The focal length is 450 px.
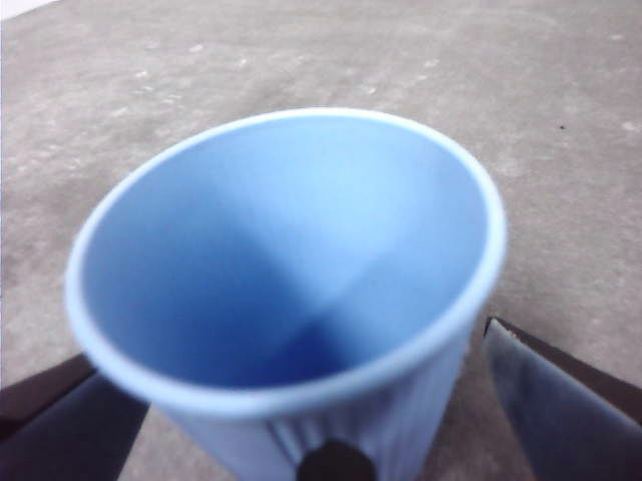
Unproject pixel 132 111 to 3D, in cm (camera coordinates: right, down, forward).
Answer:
(-16.7, -10.9, 38.6)

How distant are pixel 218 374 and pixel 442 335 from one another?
0.072 m

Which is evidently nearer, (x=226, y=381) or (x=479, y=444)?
(x=226, y=381)

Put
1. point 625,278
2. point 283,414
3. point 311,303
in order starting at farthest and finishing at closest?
point 625,278 → point 311,303 → point 283,414

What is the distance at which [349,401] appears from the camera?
6.0 cm

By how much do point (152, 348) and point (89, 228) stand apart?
2.7cm

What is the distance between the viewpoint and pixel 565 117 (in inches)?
11.60

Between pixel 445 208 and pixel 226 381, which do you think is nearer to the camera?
pixel 445 208

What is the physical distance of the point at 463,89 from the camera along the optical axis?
1.120 ft

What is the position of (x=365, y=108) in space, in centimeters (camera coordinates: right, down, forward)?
(2.7, -9.8, 33.9)

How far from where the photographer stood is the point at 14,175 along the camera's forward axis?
0.330 metres

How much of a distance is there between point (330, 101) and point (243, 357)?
0.269 metres

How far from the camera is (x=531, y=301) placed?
0.634 feet

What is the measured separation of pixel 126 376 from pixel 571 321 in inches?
6.87

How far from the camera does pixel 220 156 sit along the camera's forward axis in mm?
114

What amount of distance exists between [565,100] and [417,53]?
0.143 meters

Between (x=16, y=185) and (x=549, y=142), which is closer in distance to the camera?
(x=549, y=142)

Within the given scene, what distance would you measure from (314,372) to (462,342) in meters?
0.082

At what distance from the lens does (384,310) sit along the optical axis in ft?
0.435

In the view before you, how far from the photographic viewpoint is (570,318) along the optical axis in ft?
0.605

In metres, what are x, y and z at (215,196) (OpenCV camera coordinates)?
(-0.029, -0.011, 0.115)

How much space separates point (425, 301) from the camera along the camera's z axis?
11.5 cm

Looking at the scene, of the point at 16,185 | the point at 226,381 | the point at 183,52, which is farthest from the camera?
the point at 183,52
